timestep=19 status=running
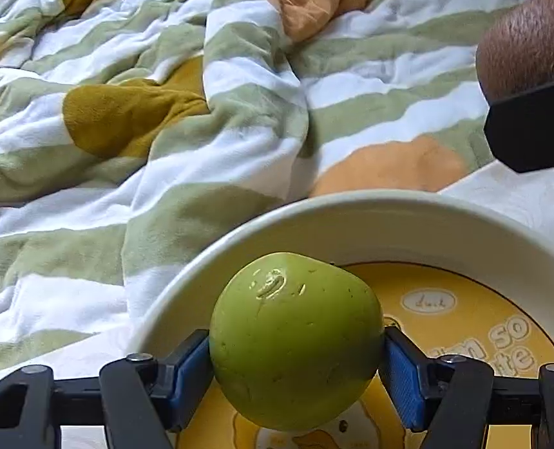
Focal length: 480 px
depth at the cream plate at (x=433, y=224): 0.184 metres
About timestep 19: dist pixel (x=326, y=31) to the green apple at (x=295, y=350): 0.612 metres
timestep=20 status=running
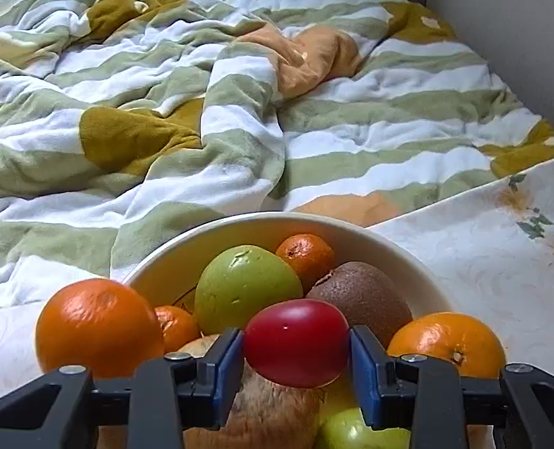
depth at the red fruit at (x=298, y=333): 0.137 metres
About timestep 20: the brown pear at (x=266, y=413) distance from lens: 0.167 metres
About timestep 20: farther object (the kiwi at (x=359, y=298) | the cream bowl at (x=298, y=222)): the cream bowl
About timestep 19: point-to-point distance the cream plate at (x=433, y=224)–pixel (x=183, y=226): 0.231 metres
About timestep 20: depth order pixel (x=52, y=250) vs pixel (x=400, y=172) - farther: pixel (x=400, y=172)
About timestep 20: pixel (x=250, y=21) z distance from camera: 0.823 metres
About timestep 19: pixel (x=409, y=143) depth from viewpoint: 0.448 metres
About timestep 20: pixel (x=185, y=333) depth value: 0.221 metres
